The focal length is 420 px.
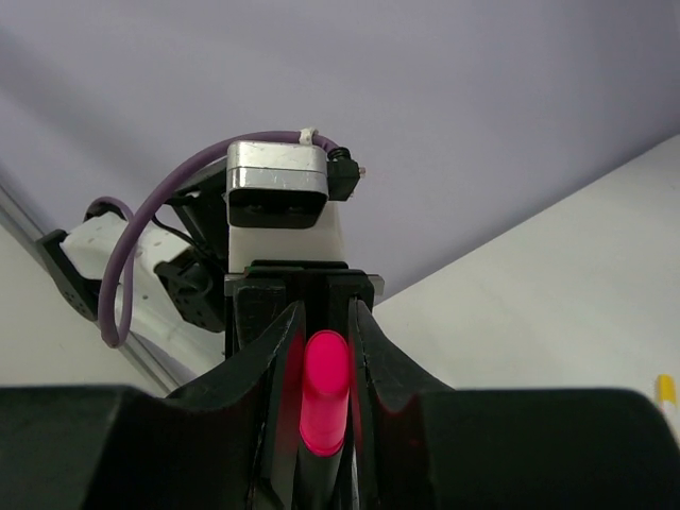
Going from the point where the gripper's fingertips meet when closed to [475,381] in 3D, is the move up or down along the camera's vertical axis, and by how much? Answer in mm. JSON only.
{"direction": "down", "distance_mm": 118}

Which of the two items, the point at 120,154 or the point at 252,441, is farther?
the point at 120,154

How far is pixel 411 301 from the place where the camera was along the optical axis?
65.3 cm

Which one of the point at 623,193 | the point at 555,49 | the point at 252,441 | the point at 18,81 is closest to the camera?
the point at 252,441

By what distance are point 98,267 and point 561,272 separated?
0.543m

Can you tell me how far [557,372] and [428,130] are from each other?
0.419 m

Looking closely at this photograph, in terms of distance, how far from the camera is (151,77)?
0.553m

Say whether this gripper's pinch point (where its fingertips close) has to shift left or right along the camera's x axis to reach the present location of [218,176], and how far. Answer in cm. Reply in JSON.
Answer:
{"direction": "left", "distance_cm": 6.6}

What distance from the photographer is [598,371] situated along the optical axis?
0.399 m

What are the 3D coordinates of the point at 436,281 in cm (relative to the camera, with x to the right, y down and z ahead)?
(14.8, 3.6, 66.5)

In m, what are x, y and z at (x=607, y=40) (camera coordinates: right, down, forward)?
(0.422, -0.347, 0.662)

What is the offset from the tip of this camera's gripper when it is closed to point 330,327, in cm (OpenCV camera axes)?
(0.0, 1.2, 3.9)

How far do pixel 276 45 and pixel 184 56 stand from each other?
0.129 meters

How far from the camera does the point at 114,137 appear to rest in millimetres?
576

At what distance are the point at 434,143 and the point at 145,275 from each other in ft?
1.651

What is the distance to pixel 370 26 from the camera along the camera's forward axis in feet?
1.989

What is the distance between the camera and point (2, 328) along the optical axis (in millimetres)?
679

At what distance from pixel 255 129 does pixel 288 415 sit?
60.0 centimetres

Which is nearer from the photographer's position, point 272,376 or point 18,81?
point 272,376

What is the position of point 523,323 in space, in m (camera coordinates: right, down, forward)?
(0.216, 0.078, 0.499)

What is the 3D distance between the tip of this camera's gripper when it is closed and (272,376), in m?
0.065

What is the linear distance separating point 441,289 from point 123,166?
1.627ft

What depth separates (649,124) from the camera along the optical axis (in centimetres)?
72.7

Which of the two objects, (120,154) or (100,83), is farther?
(120,154)

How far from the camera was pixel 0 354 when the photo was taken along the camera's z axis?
27.43 inches

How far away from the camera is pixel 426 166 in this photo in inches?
27.57

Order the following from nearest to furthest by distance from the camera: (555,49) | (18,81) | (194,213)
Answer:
(194,213) → (18,81) → (555,49)
